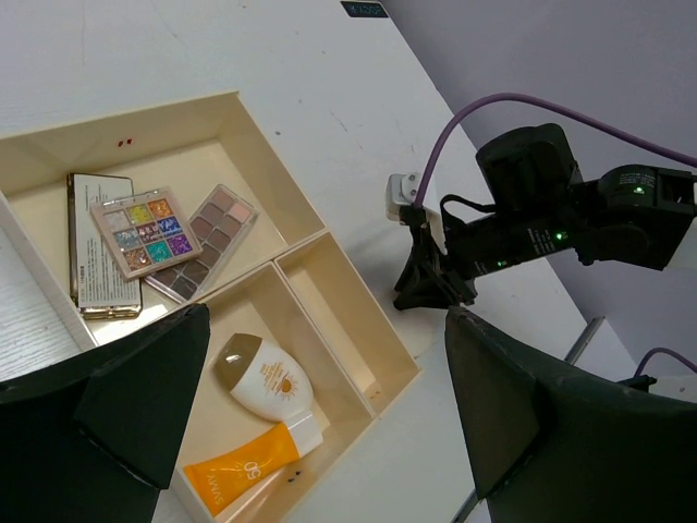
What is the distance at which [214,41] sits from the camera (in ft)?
1.730

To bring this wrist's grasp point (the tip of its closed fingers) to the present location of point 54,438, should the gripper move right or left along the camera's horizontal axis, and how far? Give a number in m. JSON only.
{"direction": "left", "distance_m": 0.043}

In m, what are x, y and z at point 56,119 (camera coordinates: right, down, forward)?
(-0.262, -0.135, 0.389)

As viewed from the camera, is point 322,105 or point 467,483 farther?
point 322,105

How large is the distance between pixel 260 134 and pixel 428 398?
0.346 metres

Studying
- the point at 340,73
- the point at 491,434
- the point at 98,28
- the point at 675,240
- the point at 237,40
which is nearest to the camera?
the point at 491,434

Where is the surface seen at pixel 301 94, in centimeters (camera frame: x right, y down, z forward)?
(-5.3, -23.2, 57.6)

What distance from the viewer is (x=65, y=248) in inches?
13.78

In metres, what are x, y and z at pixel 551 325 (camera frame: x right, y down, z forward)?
(0.342, 0.097, 0.689)

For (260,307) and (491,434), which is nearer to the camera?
(491,434)

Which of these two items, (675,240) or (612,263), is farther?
(612,263)

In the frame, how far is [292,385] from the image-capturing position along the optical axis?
0.387 meters

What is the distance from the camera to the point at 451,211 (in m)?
0.652

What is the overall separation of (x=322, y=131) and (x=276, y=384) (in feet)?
1.136

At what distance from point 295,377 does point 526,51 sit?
0.653 m

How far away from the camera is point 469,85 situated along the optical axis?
2.570ft

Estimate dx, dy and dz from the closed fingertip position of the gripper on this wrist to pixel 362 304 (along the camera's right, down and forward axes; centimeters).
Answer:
(2.7, 2.2, 28.1)

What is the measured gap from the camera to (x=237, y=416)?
373 millimetres

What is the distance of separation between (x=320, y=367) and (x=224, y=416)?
0.303 feet

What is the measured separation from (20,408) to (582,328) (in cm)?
82.1

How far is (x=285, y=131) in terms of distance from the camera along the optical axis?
53.6 centimetres

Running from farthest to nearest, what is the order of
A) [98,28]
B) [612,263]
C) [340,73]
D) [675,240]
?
[612,263] > [340,73] > [98,28] > [675,240]

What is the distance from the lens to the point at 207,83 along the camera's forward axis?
1.636 feet

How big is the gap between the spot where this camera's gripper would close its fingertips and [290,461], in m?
0.258

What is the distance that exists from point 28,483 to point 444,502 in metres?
0.477

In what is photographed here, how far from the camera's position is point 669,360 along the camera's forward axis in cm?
73.6

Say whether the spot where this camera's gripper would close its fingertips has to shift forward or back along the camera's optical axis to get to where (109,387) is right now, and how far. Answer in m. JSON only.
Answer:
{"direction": "back", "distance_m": 0.062}
